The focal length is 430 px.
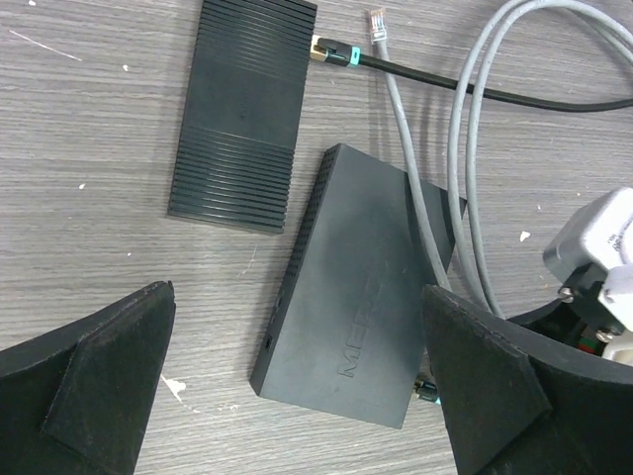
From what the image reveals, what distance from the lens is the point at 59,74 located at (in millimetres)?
230

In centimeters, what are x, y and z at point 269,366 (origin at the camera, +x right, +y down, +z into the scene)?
(-2.7, 7.4, 24.3)

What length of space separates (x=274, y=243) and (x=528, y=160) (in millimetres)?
217

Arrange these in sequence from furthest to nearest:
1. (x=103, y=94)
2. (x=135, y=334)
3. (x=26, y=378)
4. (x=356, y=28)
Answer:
(x=356, y=28)
(x=103, y=94)
(x=135, y=334)
(x=26, y=378)

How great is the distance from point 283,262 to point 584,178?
0.885 feet

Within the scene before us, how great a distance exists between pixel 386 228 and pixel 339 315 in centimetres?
6.2

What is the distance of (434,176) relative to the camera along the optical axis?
0.31 metres

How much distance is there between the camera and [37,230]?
22.5 cm

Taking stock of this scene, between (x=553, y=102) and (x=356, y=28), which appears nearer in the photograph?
(x=356, y=28)

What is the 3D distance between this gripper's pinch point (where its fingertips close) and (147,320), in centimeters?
5.0

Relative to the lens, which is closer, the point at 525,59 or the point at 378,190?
the point at 378,190

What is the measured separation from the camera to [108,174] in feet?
0.78

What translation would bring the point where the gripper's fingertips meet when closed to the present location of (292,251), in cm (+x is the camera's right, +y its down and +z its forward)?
(-0.9, -1.0, 12.5)

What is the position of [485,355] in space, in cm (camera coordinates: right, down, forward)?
(3.9, 2.7, 9.9)

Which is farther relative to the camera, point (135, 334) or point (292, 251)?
point (292, 251)

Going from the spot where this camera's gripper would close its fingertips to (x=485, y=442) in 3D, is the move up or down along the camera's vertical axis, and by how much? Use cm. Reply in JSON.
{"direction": "down", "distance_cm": 2.9}

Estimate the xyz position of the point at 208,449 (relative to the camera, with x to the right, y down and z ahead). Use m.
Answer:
(-0.066, 0.129, 0.255)

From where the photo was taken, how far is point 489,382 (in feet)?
0.32

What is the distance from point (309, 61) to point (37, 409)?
0.23 metres

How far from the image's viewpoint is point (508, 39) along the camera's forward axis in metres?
0.34

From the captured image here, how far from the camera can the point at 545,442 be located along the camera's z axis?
0.07 meters

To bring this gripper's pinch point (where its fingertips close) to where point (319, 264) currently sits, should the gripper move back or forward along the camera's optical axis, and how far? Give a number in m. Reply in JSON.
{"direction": "forward", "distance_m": 0.106}

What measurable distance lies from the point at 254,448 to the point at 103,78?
0.783 feet

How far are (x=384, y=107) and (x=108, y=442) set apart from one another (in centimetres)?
26.2

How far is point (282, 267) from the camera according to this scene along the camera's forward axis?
0.27 m

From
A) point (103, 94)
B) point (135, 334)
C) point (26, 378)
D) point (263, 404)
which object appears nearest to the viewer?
point (26, 378)

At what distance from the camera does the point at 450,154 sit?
288 mm
